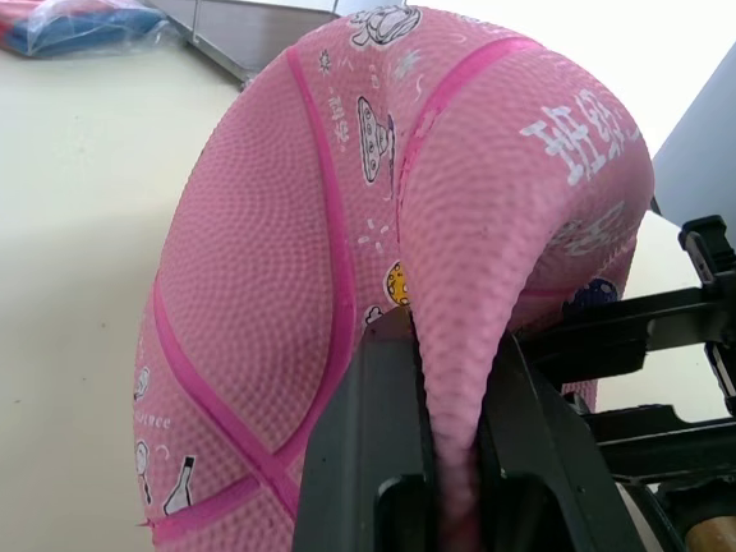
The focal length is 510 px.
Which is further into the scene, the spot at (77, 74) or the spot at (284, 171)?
the spot at (77, 74)
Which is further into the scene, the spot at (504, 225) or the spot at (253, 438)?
the spot at (253, 438)
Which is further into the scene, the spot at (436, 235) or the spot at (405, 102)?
the spot at (405, 102)
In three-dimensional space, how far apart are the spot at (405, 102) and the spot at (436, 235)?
0.033 m
